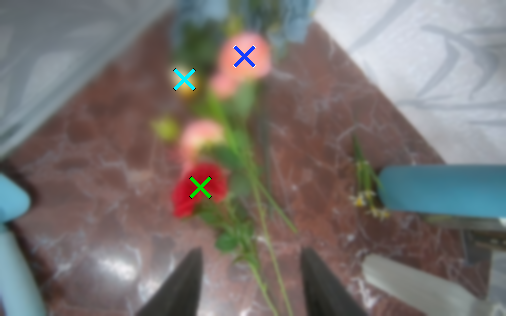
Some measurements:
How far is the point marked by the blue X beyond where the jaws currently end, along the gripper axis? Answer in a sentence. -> Measured along the approach axis, the fingertips are short of the point marked by the blue X by 20.2 cm.
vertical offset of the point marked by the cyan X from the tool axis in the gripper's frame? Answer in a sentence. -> In the gripper frame, the vertical correction needed to align with the point marked by the cyan X is 6.5 cm up.
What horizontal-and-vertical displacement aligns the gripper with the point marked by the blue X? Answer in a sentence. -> The lateral and vertical move bringing the gripper in line with the point marked by the blue X is 0.9 cm left and 9.4 cm up.
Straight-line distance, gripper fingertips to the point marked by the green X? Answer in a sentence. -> Measured at the fingertips, my distance to the point marked by the green X is 12.6 cm.
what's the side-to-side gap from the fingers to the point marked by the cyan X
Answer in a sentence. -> Measured left/right from the fingertips, the point marked by the cyan X sits 10.4 cm left.
